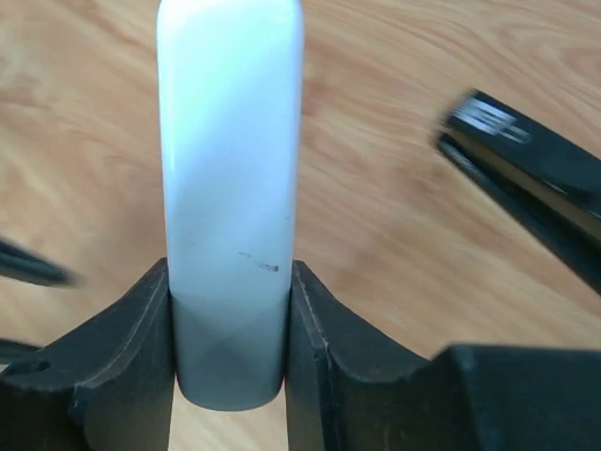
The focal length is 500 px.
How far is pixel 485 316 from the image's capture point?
277mm

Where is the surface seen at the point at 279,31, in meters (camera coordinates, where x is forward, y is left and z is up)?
(0.090, 0.004, 0.035)

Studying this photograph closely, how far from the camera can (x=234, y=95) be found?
93 millimetres

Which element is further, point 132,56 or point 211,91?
point 132,56

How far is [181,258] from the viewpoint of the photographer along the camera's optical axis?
10.7 cm

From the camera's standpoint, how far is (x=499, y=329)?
274 mm

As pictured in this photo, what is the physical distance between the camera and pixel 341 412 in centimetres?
6.5

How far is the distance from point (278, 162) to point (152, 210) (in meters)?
0.25

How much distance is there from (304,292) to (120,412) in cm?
5.3

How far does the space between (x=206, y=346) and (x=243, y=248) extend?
2.7cm

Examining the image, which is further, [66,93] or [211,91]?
[66,93]

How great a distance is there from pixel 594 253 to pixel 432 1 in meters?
0.17

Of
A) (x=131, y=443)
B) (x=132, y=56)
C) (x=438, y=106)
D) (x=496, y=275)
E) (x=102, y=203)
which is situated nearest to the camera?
(x=131, y=443)

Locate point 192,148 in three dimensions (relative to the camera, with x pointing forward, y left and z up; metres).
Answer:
(0.097, 0.021, 0.015)

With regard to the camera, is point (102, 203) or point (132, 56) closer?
point (102, 203)

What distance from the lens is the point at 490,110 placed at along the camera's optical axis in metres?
0.26

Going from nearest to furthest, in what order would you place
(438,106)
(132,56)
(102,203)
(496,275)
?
(496,275), (438,106), (102,203), (132,56)

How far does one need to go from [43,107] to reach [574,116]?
358 mm

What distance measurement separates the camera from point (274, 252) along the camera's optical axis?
108mm

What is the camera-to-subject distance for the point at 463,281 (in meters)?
0.28

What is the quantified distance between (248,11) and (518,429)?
0.08 meters

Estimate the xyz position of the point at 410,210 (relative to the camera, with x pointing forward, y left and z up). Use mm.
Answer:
(297, -61, 9)

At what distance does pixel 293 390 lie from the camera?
11.2 centimetres
